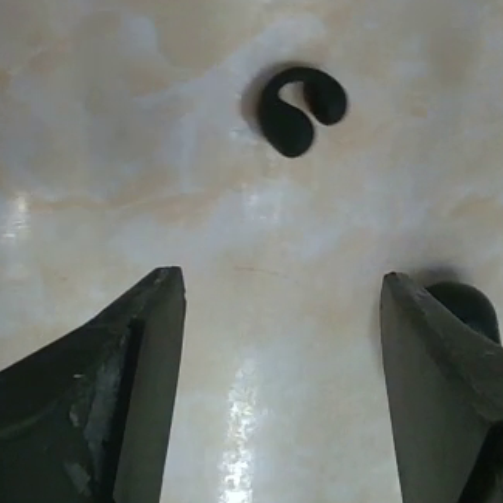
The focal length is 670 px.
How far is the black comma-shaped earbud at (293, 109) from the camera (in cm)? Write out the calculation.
Real span ~ 2.5 cm
Endpoints: (265, 135), (330, 78)
Apparent span = sqrt((330 - 265)**2 + (135 - 78)**2) = 86 px
Depth = focal length * real span / apparent span = 670 * 2.5 / 86 = 19.5 cm
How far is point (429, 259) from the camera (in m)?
0.24
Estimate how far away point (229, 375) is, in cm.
22.9
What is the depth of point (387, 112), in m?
0.21
